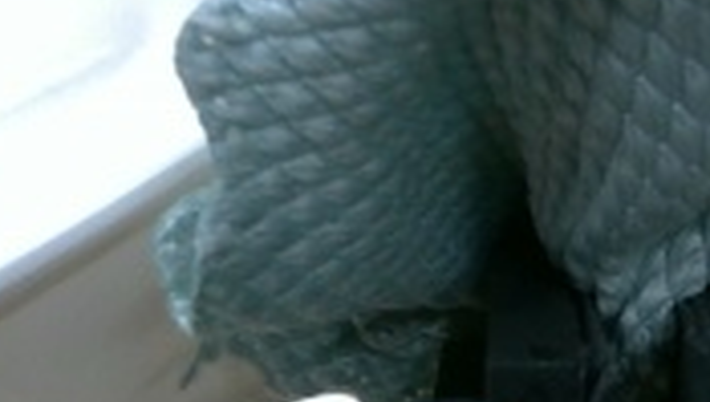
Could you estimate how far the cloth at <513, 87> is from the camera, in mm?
Roughly 83 mm
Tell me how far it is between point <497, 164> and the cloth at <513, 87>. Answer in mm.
Roughly 12 mm
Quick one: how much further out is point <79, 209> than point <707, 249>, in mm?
Roughly 211 mm
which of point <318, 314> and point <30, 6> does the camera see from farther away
Point <30, 6>
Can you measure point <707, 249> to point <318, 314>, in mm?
Roughly 41 mm
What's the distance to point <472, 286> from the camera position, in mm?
Roughly 99 mm
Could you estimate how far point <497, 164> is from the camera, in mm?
Roughly 92 mm
